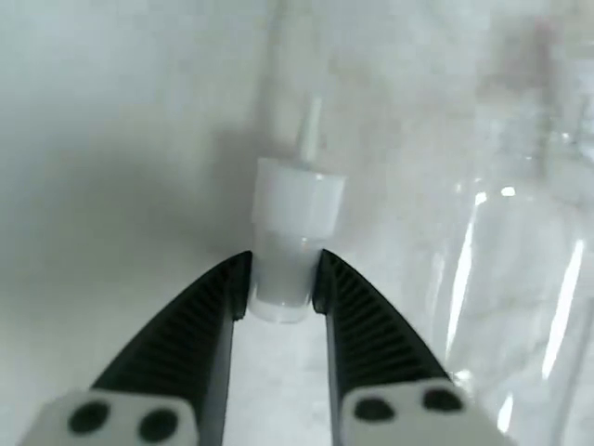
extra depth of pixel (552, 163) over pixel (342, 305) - 0.042 meters
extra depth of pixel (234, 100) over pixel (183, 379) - 0.051 meters
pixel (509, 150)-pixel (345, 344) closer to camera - Pixel (345, 344)
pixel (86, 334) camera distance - 0.146 meters
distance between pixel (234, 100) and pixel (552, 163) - 0.116 meters
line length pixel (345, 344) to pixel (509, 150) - 0.100 meters
